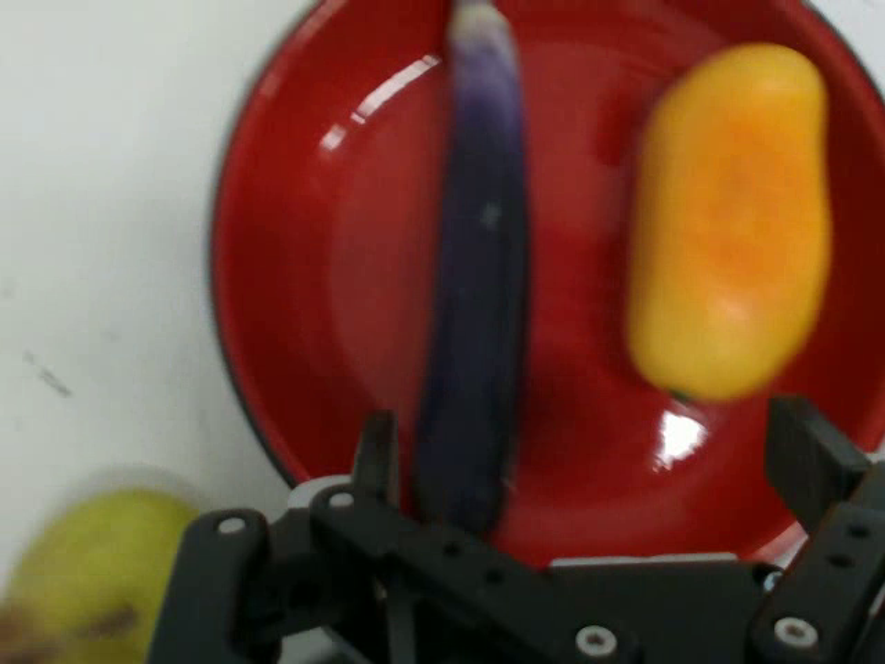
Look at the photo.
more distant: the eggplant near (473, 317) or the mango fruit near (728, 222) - the eggplant
